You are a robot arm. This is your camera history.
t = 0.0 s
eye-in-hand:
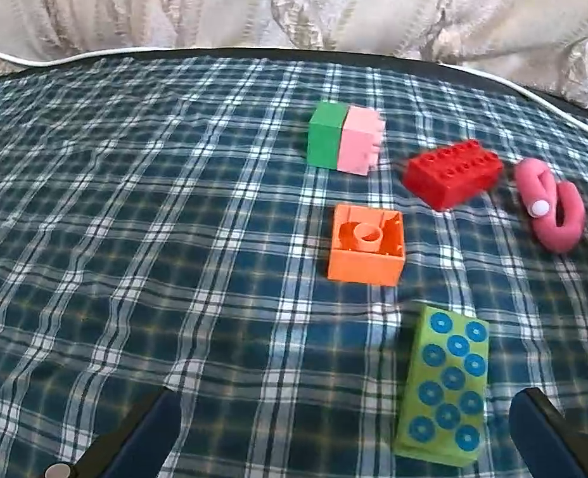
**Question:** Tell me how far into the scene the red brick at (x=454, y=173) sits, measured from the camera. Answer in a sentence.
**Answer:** The depth is 0.205 m.

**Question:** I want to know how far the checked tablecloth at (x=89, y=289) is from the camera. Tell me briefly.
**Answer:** 0.169 m, roughly.

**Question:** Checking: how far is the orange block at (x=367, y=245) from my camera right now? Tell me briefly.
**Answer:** Around 0.166 m.

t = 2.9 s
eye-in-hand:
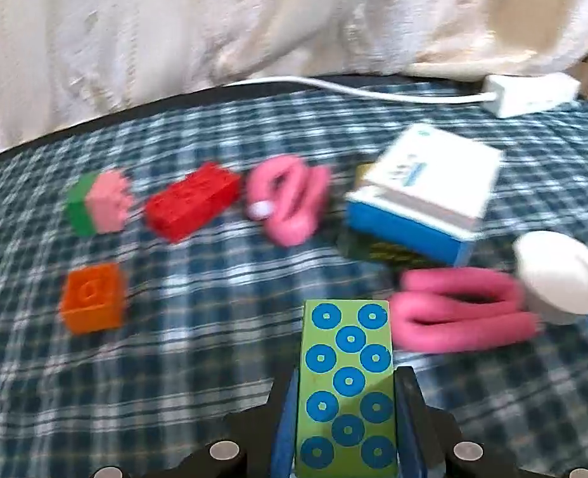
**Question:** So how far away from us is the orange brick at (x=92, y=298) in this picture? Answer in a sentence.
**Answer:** The camera is 0.189 m from the orange brick at (x=92, y=298).

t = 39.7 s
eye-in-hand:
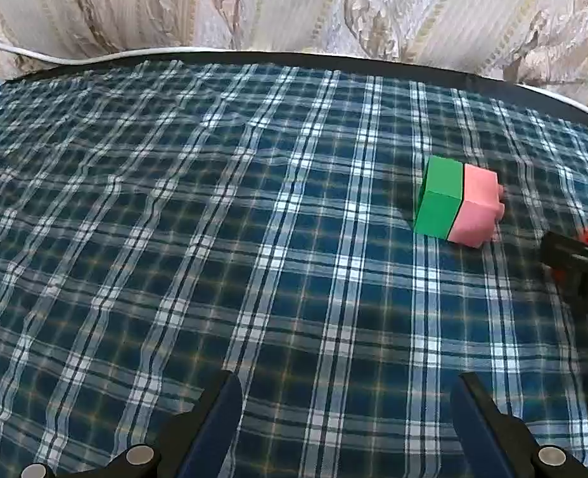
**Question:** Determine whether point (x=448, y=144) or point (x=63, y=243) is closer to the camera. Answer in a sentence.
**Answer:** The nearer one is point (x=63, y=243).

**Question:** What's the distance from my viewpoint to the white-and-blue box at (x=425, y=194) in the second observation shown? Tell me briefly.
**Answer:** Looks like 0.188 m.

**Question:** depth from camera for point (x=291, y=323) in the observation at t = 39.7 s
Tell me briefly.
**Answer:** 0.167 m from the camera.

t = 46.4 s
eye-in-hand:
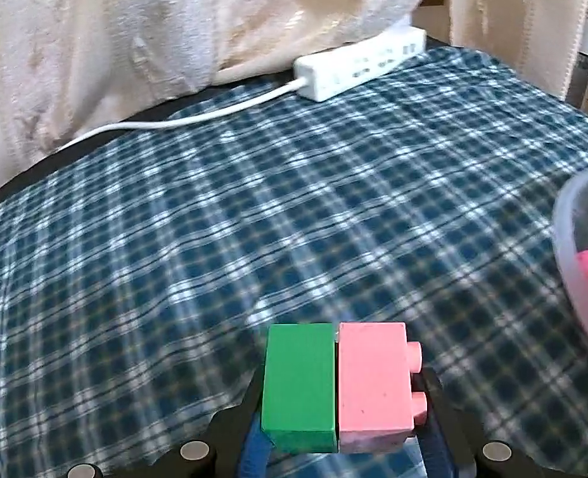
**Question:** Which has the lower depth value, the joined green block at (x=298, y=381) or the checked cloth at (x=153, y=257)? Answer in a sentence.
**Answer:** The joined green block is closer.

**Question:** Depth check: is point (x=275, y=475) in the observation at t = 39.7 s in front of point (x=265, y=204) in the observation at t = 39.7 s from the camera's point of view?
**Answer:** yes

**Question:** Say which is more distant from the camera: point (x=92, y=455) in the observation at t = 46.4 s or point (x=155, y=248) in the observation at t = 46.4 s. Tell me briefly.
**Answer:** point (x=155, y=248) in the observation at t = 46.4 s

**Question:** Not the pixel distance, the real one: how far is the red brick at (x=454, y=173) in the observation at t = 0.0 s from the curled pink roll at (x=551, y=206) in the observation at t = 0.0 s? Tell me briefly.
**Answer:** Just about 0.069 m.

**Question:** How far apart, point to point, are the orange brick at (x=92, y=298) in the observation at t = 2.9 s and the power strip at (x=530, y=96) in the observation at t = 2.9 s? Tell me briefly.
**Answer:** Best guess: 0.467 m.

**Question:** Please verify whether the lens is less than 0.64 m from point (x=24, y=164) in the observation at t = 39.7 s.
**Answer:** yes

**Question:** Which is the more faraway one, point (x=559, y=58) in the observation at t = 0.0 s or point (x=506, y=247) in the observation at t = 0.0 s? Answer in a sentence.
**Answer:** Point (x=559, y=58) in the observation at t = 0.0 s is the farther one.

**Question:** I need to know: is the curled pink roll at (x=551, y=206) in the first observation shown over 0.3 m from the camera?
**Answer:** no

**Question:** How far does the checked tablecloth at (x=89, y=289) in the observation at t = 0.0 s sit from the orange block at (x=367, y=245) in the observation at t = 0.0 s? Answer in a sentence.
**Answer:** I'd say 0.132 m.

